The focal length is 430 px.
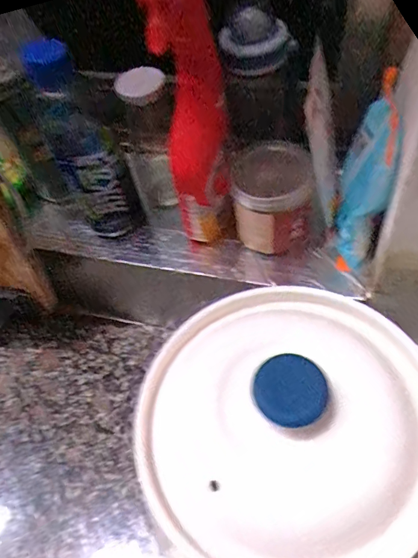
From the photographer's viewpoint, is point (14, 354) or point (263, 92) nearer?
point (263, 92)

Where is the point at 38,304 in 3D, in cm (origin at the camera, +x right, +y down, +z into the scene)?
(-23.1, 3.4, 59.0)

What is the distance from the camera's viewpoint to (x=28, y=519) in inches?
17.96

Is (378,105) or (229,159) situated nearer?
(378,105)

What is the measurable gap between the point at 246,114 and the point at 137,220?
0.573 feet

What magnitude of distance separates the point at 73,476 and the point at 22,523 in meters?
0.063

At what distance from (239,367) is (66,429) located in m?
0.300

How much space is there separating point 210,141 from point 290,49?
10.9 centimetres

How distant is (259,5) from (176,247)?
25.3 cm

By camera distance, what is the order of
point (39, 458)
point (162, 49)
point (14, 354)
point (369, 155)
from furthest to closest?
point (14, 354)
point (39, 458)
point (369, 155)
point (162, 49)

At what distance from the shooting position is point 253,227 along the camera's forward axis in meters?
0.457

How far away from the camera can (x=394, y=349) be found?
1.031 feet

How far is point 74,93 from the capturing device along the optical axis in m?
0.391

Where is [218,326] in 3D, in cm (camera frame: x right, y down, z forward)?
(0.8, 3.9, 35.8)

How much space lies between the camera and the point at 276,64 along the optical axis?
401mm

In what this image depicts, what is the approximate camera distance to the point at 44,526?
0.451 meters

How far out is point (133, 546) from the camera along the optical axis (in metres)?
0.435

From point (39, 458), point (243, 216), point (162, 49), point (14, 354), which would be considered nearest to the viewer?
point (162, 49)

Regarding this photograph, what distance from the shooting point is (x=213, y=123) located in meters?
0.419

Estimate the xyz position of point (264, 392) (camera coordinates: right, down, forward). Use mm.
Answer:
(35, 72, 276)

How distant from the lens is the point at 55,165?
20.72 inches

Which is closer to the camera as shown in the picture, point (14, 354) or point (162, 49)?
point (162, 49)

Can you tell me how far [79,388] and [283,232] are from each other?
317mm
